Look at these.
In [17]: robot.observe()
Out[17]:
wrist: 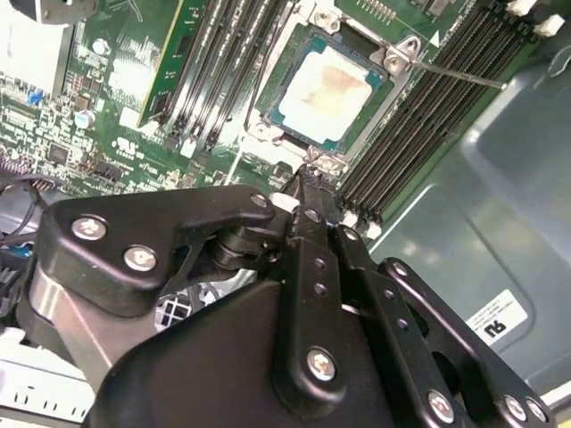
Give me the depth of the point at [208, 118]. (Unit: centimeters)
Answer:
21.2 cm.
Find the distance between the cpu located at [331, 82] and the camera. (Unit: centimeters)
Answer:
19.6 cm.
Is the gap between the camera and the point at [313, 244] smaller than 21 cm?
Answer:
Yep.
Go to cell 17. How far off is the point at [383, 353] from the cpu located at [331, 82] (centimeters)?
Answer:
15.8 cm.
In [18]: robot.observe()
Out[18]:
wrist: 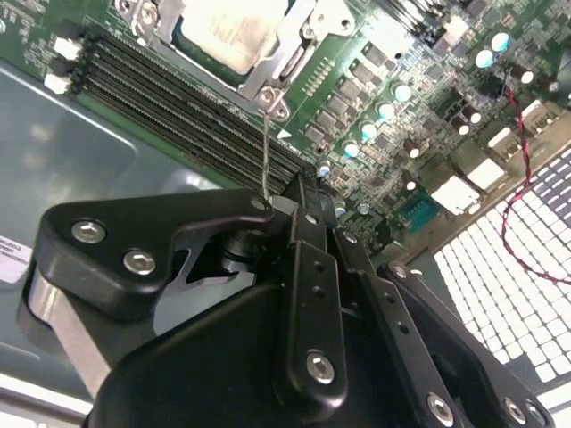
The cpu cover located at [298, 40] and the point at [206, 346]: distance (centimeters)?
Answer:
15.6 cm.
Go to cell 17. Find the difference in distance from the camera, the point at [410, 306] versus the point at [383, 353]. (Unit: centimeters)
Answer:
3.1 cm.
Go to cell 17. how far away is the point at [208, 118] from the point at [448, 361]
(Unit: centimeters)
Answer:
17.6 cm.
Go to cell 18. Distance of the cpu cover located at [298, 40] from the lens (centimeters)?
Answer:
17.4 cm.
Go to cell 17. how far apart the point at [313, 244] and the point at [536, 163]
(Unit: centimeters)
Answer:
14.1 cm.
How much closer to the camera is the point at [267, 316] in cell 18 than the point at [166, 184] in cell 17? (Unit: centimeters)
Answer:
16.3 cm.
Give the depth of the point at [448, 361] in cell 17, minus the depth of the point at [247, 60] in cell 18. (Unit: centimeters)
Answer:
-8.1 cm.
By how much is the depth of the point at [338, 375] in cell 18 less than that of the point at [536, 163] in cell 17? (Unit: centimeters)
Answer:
11.0 cm.
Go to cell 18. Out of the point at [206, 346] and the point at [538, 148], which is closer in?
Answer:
The point at [206, 346].
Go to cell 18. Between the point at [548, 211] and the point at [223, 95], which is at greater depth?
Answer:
The point at [223, 95].
